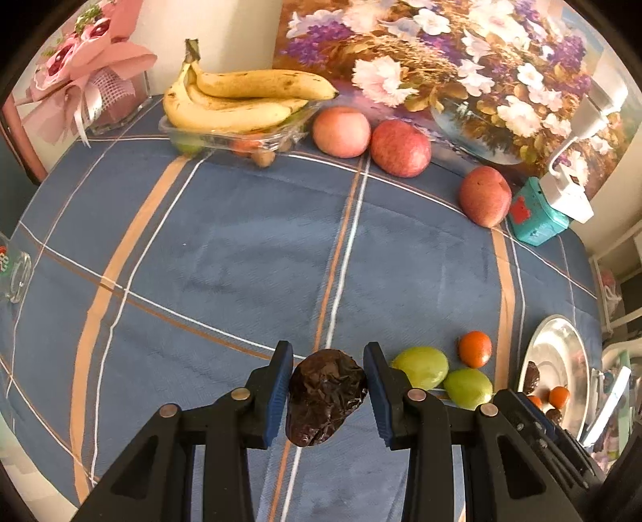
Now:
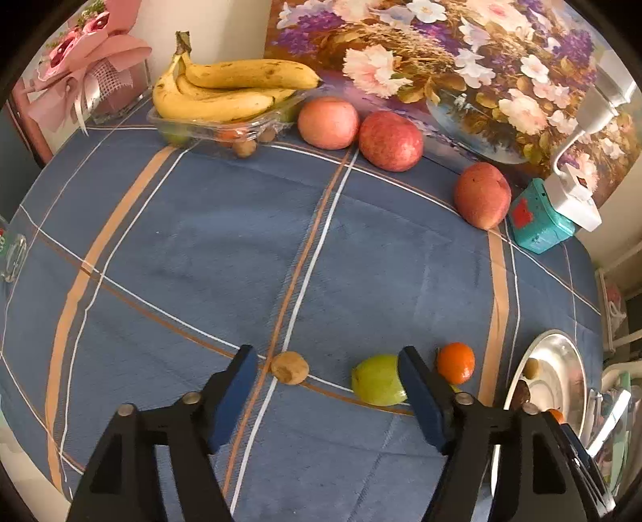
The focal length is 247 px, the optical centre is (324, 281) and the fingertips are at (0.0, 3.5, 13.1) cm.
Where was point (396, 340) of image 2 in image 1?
[425, 334]
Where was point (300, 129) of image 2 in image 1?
[315, 139]
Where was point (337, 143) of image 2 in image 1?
[352, 151]
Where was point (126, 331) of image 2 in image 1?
[161, 346]
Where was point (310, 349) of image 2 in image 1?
[351, 347]
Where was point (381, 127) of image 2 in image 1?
[394, 136]
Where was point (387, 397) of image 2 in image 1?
[424, 384]
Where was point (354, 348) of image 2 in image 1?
[389, 343]
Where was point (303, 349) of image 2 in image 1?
[344, 348]
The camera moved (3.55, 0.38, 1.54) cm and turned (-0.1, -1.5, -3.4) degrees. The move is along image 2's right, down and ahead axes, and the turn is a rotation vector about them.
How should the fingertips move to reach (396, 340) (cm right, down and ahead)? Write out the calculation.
Match in image 1: (425, 334)
Lens distortion: too large to triangulate
Depth by eye ~ 19.5 cm
Right of the camera ~ 6.0 cm
Down from the camera ~ 4.9 cm
Offset = (right, down, depth) - fingertips = (6.0, 4.9, 19.5) - (0.0, 3.5, 13.1) = (6.0, 1.4, 6.4) cm
Between the fingers? no
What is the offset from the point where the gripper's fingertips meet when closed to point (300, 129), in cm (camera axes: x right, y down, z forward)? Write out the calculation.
Match in image 1: (315, 139)
Lens distortion: too large to triangulate
Depth by eye ~ 24.5 cm
Right of the camera ~ -2.8 cm
Down from the camera ~ -17.5 cm
Offset = (right, down, depth) - fingertips = (-2.8, -17.5, 24.5) - (0.0, 3.5, 13.1) = (-2.8, -21.0, 11.4) cm
Between the fingers? no
